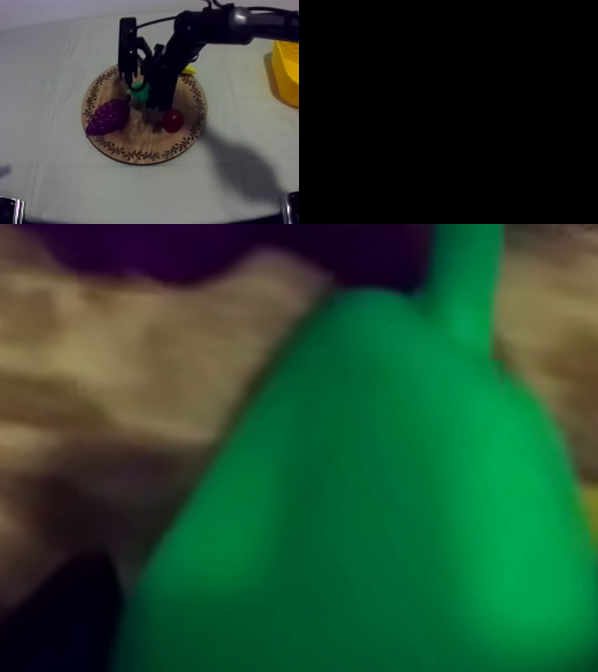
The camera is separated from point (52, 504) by 17.1 cm.
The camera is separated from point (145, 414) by 17.0 cm.
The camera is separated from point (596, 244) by 16.9 cm.
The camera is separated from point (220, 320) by 16.8 cm.
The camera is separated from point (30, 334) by 16.8 cm.
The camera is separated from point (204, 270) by 14.0 cm.
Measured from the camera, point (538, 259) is 17.0 cm away.
